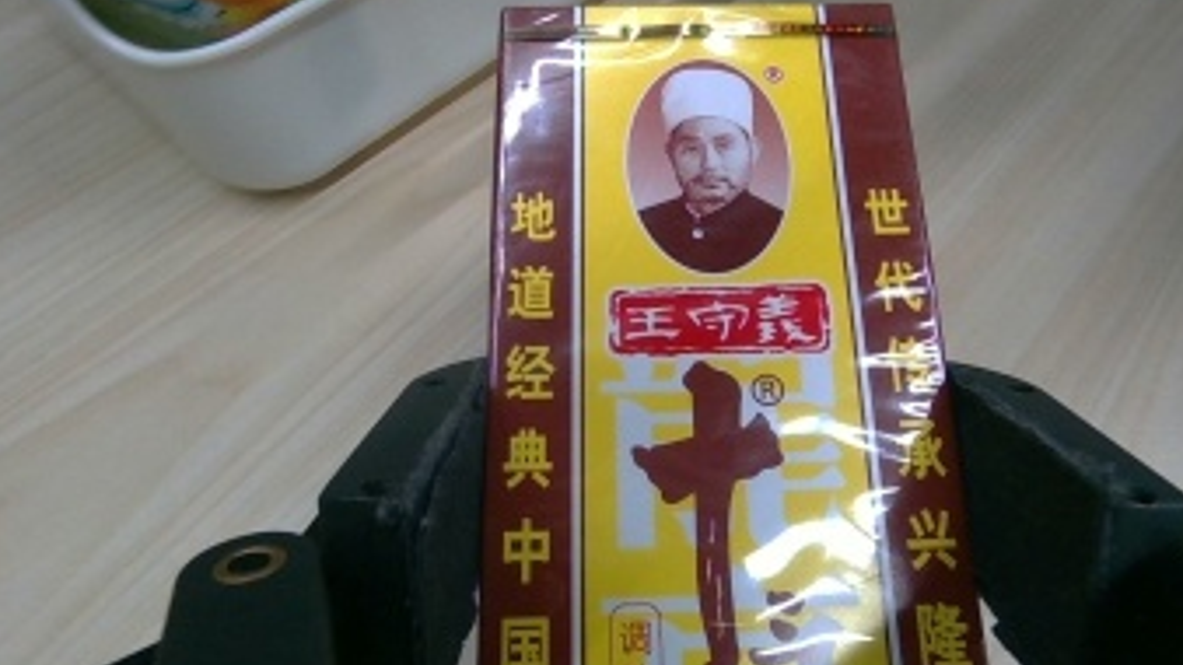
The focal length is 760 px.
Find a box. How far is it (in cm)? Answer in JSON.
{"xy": [729, 614], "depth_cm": 7.7}
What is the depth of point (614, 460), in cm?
8.1
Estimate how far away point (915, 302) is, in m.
0.09
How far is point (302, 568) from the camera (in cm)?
6.1
